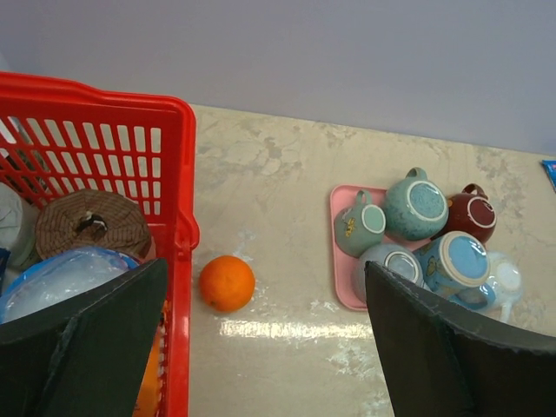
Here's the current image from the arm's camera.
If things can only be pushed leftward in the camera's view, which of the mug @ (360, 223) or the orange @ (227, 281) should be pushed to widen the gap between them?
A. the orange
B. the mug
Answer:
A
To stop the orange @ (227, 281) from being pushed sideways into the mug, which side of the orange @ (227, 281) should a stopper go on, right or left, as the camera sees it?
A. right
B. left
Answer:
A
